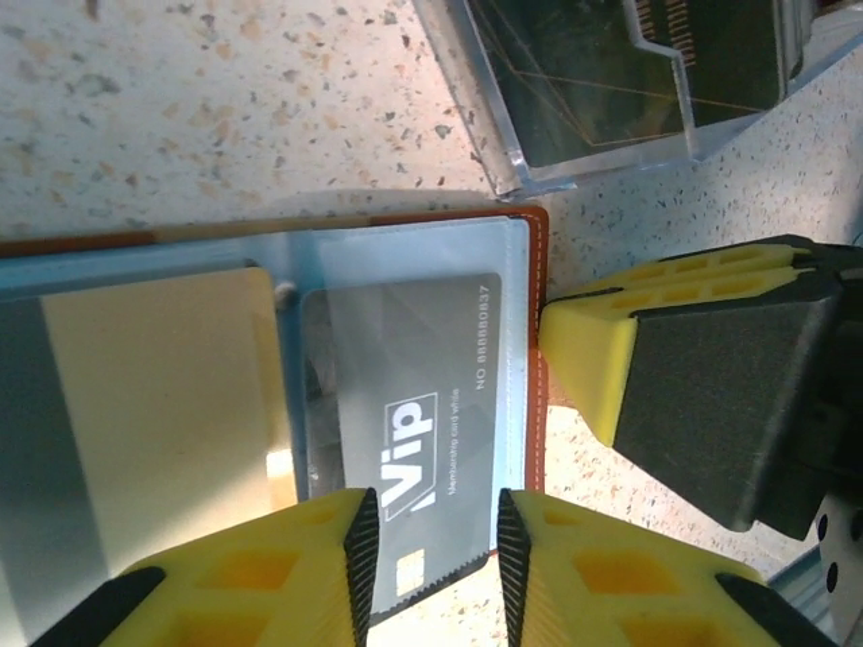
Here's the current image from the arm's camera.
Q: If a sheet were pulled sideways across the picture so it covered the pale yellow card @ column 162, row 405 before the grey VIP card @ column 405, row 364, which side would it come from, right or left?
A: left
Q: Which way would you flick the pale yellow card @ column 162, row 405, right or left from the camera's view, to widen its gap to the grey VIP card @ column 405, row 364?
A: left
